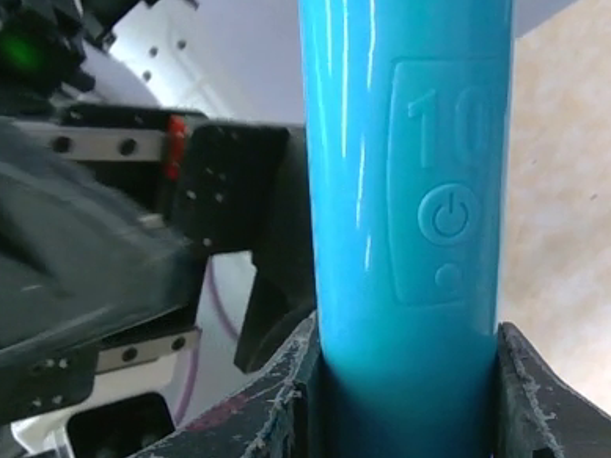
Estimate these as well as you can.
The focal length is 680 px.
Between the spot at [63, 392] and the spot at [589, 356], how far is it?
a. 0.743 metres
b. 1.111 metres
c. 0.333 metres
d. 0.497 metres
c.
From the camera's point of view, which is nearer: the spot at [476, 292] or the spot at [547, 22]?
a. the spot at [547, 22]
b. the spot at [476, 292]
b.
How far from the camera would you say the spot at [566, 36] is?
a. 0.307 metres
b. 2.571 metres
c. 0.624 metres
d. 1.266 metres
c.
Please report the distance between the lens and the spot at [589, 356].
a. 0.431 metres
b. 0.127 metres
c. 0.234 metres
d. 0.794 metres
a.
What's the camera's distance to the spot at [385, 68]?
a. 0.093 metres
b. 0.048 metres
a.
